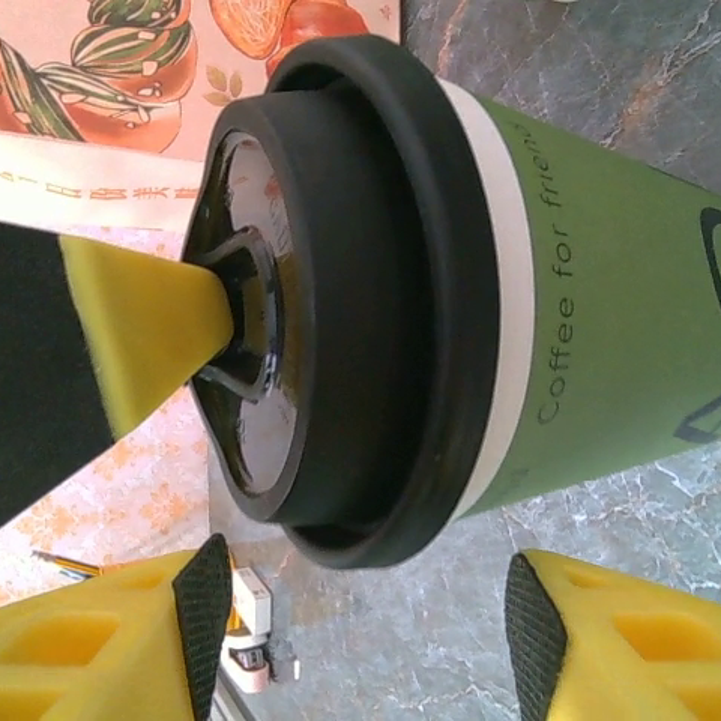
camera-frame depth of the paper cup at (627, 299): 9.1cm
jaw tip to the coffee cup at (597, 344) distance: 5.1cm
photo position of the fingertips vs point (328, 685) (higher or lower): higher
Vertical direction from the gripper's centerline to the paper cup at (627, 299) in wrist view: up
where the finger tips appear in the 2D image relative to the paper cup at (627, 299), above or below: below
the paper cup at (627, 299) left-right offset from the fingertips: right 4.1cm
